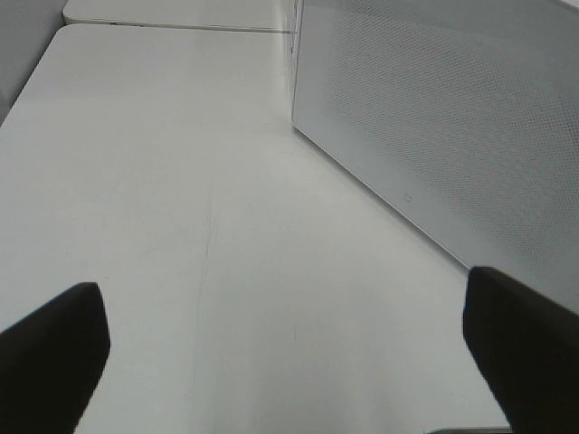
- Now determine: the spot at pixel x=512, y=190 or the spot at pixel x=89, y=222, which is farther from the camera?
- The spot at pixel x=89, y=222
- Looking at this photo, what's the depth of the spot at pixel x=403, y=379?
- 356 millimeters
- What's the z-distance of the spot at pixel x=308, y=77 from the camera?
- 462 millimeters
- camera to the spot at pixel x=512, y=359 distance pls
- 101 millimeters
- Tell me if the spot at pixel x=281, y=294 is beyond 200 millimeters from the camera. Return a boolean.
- True
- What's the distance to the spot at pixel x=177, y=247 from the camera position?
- 423 millimeters
